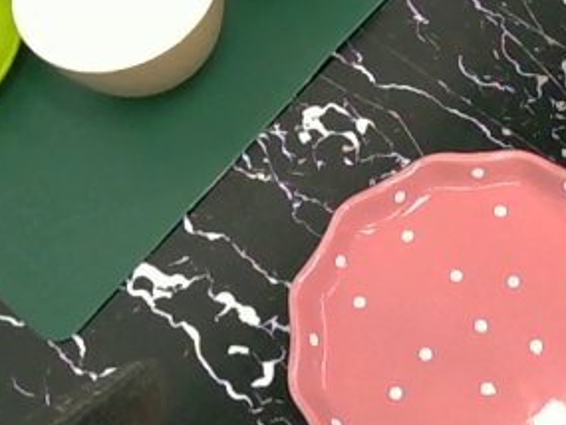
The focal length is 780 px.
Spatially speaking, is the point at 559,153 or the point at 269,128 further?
the point at 269,128

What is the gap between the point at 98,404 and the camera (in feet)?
0.39

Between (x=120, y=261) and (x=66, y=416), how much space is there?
341mm

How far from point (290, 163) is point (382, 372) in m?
0.14

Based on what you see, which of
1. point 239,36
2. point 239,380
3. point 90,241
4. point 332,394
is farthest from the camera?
point 239,36

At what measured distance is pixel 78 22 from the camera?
468 millimetres

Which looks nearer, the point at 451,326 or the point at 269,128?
the point at 451,326

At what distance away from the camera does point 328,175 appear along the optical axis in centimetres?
44.4

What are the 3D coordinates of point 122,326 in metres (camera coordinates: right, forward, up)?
(-0.086, 0.434, -0.063)

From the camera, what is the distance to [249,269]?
1.415ft

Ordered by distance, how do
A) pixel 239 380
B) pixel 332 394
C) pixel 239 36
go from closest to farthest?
pixel 332 394, pixel 239 380, pixel 239 36

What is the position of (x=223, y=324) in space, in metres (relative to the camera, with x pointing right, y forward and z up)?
(-0.031, 0.422, -0.061)

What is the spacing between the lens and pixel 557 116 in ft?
1.40

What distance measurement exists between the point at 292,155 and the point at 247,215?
0.143 ft

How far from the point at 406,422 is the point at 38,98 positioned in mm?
299

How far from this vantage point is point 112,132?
484 millimetres

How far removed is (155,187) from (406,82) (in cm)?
15.7

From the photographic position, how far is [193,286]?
1.425 ft

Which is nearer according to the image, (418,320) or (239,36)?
(418,320)

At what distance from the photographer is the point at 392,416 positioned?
1.220 feet

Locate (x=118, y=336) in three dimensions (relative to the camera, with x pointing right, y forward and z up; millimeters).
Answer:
(-88, 433, -68)

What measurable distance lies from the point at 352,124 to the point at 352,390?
157 millimetres

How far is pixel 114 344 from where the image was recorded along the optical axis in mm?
431
